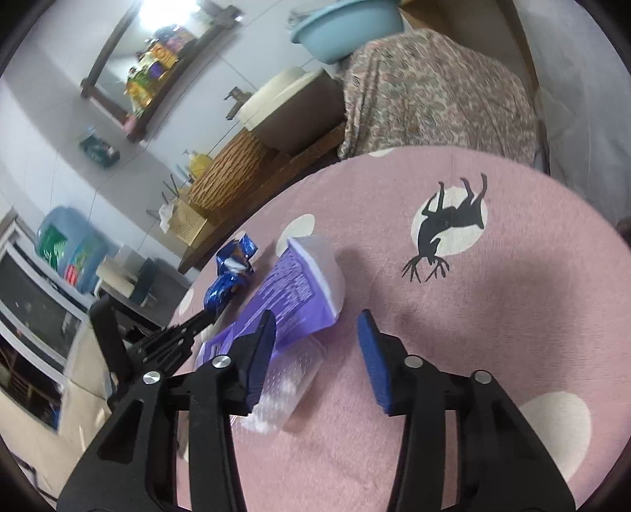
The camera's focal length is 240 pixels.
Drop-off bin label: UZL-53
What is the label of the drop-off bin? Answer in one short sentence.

The drop-off bin is labelled UZL-53.

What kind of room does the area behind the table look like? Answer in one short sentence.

It looks like a kitchen or washing area with a tiled wall.

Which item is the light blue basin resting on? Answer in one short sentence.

The light blue basin appears to rest on something draped with a patterned cloth.

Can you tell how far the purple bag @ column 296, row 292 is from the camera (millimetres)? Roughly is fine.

I'd say 143 mm.

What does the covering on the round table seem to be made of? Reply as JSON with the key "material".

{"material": "fabric"}

